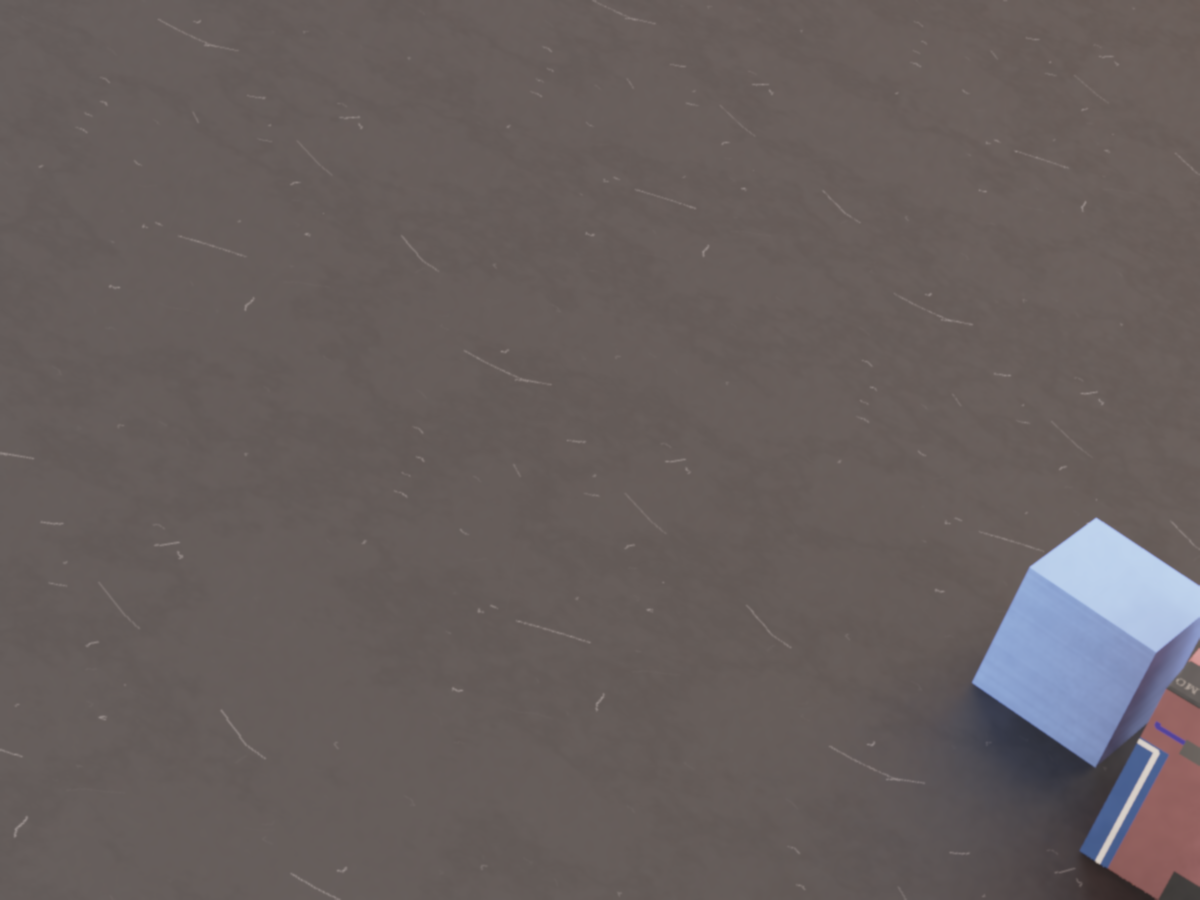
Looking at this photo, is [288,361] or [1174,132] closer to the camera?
[288,361]

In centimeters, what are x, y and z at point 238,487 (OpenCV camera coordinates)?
(-11.9, 1.2, 126.0)

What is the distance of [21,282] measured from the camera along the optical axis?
131.5 centimetres

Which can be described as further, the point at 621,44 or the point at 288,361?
the point at 621,44

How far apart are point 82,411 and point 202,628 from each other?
0.110 m

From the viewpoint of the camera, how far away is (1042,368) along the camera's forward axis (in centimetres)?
150.6

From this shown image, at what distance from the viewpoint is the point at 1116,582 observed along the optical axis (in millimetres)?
1295

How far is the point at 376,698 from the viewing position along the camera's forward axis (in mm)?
1194

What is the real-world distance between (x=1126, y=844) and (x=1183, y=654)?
3.70 inches

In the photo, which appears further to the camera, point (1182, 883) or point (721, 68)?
point (721, 68)

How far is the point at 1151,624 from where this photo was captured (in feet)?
4.202

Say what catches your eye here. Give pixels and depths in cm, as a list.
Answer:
- cube (1092, 641): 128.0 cm

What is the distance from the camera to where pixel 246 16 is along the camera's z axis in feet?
4.991

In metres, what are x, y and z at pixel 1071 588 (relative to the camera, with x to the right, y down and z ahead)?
(0.158, 0.046, 1.282)

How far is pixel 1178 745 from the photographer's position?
4.002 feet

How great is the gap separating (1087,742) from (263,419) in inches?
11.78

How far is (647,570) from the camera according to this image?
1.301m

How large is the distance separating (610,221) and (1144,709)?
0.310 m
